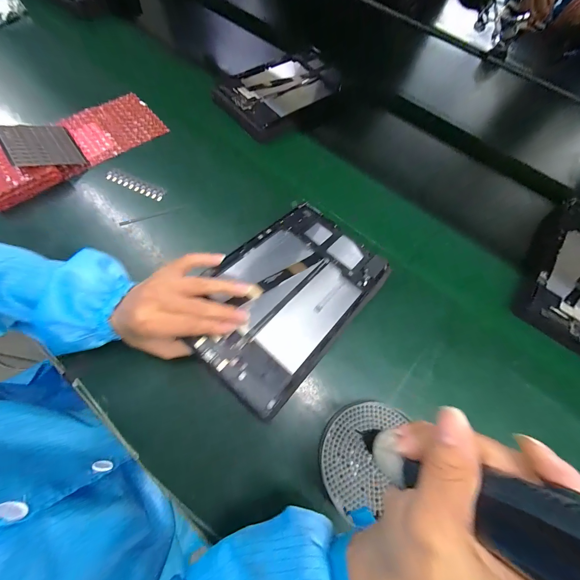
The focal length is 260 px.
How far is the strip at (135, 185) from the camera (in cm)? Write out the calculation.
Edges: (106, 172), (163, 196)
Real size ~ 9.6 cm
Apparent size = sqrt((163 - 106)**2 + (196 - 172)**2) = 62 px
Depth = focal length * real size / apparent size = 260 * 9.6 / 62 = 40.3 cm
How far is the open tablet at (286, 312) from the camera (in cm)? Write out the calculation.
Edges: (338, 226), (215, 374)
Real size ~ 22.0 cm
Apparent size = sqrt((338 - 215)**2 + (374 - 226)**2) = 192 px
Depth = focal length * real size / apparent size = 260 * 22.0 / 192 = 29.8 cm
